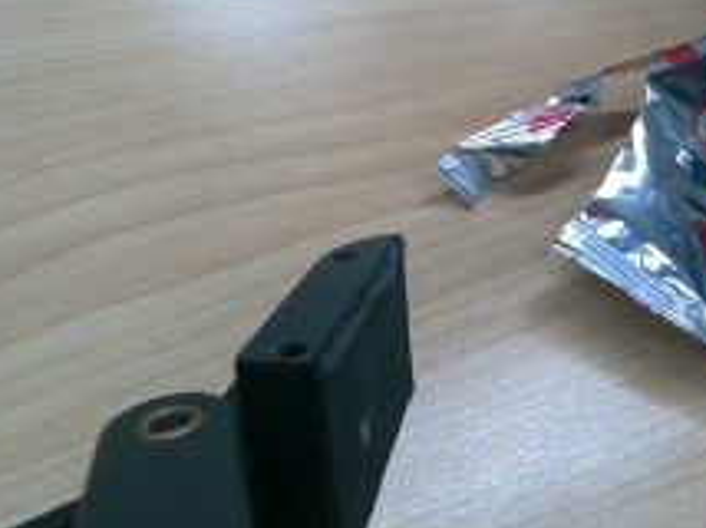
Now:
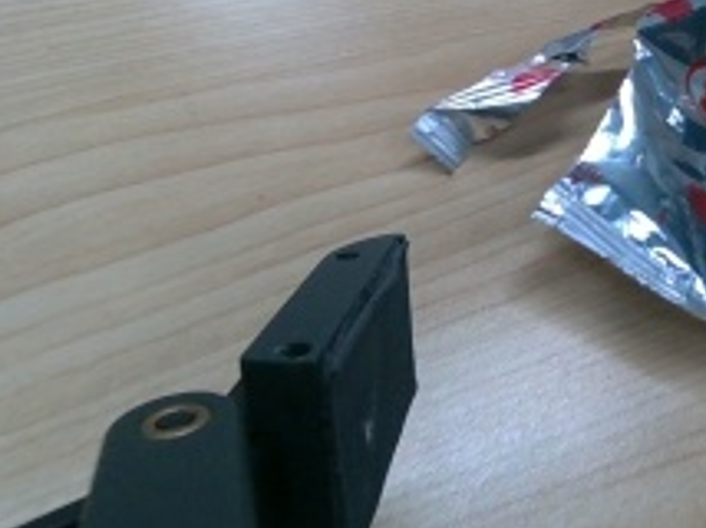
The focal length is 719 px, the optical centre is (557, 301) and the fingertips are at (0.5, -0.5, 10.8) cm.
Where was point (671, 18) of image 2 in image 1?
[678, 64]
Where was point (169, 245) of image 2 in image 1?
[208, 276]
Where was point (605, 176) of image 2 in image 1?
[619, 212]
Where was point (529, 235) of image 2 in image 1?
[547, 267]
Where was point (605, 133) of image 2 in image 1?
[618, 171]
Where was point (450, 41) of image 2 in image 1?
[469, 83]
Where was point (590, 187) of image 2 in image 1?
[605, 221]
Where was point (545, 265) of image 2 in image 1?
[562, 295]
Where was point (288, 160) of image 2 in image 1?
[319, 195]
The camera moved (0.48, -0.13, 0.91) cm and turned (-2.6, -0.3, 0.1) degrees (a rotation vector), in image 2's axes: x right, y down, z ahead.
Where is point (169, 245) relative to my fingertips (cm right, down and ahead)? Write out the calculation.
In image 1: (208, 276)
Lens distortion: small
Without the rotation = (208, 276) rotated by (2.6, 0.3, -0.1) degrees = (212, 244)
Shift in x = 212 - 169 = 43 px
Pixels from centre = 212 - 557 = -345 px
Depth = (focal length * move right - pixels from centre * move ahead) / shift = (719 * 0.48 - (-345) * 0.91) / 43 = (345.12 - (-313.95)) / 43 = 659.07 / 43 = 15.3 cm
Right of the camera = (x - centre x) * depth / focal length = (169 - 557) * 15.3 / 719 = -8.3 cm
Down from the camera = (y - centre y) * depth / focal length = (245 - 301) * 15.3 / 719 = -1.2 cm
From the fingertips = (right, down, depth) - fingertips = (-8.3, -1.2, 15.3) - (0.5, -0.5, 10.8) = (-8.8, -0.7, 4.5) cm
Between the fingers? no
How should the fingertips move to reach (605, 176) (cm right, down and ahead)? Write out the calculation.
In image 1: (619, 212)
Lens distortion: small
Without the rotation = (619, 212) rotated by (2.6, 0.3, -0.1) degrees = (623, 179)
Shift in x = 623 - 605 = 18 px
Pixels from centre = 623 - 557 = 66 px
Depth = (focal length * move right - pixels from centre * move ahead) / shift = (719 * 0.48 - 66 * 0.91) / 18 = (345.12 - 60.06) / 18 = 285.06 / 18 = 15.8 cm
Right of the camera = (x - centre x) * depth / focal length = (605 - 557) * 15.8 / 719 = 1.1 cm
Down from the camera = (y - centre y) * depth / focal length = (176 - 301) * 15.8 / 719 = -2.7 cm
From the fingertips = (right, down, depth) - fingertips = (1.1, -2.7, 15.8) - (0.5, -0.5, 10.8) = (0.6, -2.2, 5.0) cm
Between the fingers? no
